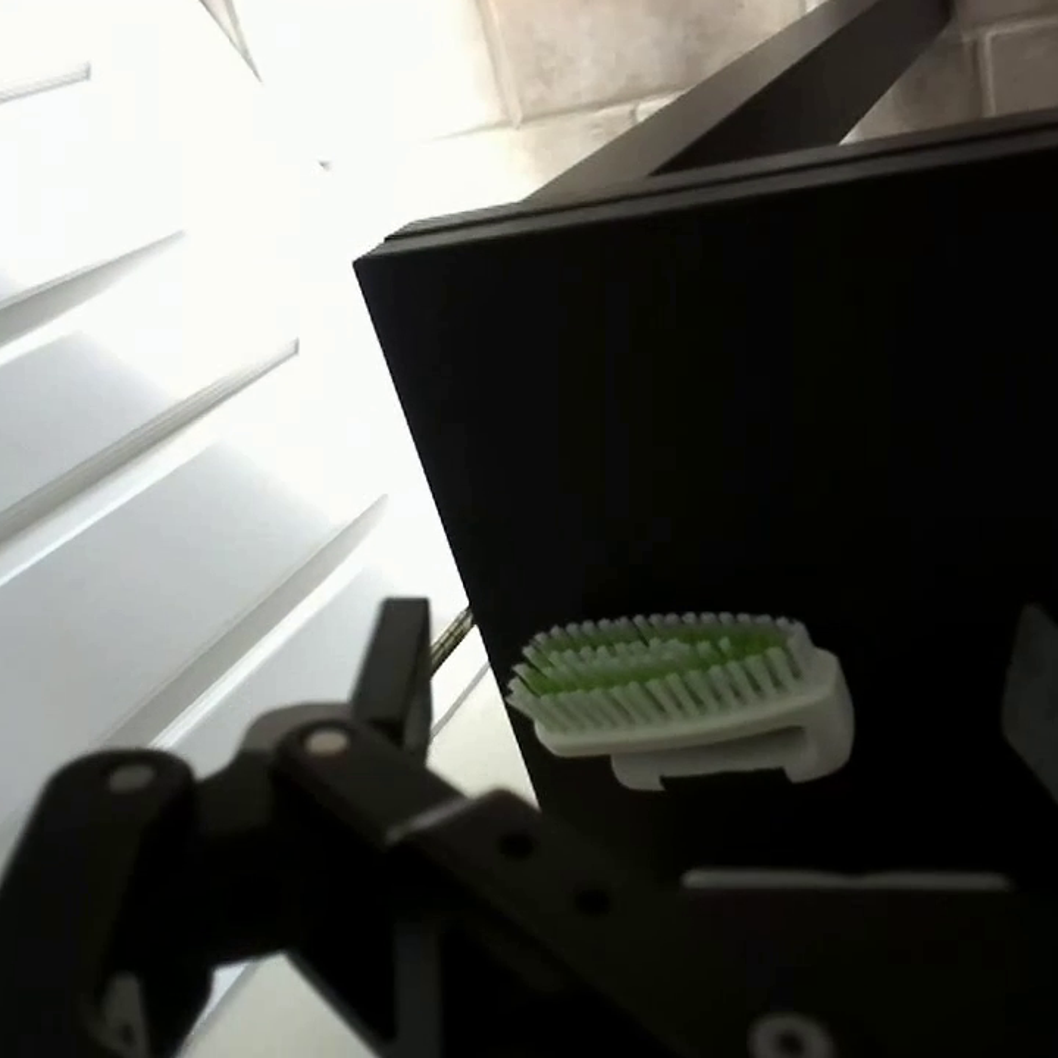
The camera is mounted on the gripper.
Operator: How far do you reckon the brush @ (681, 707) is from the bench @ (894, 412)?
Robot: Roughly 0.109 m in a straight line.
Operator: Could you estimate how far the bench is from the camera?
Robot: Its depth is about 0.278 m.
Operator: I'm curious how long the brush is.
Robot: Probably 0.103 m.
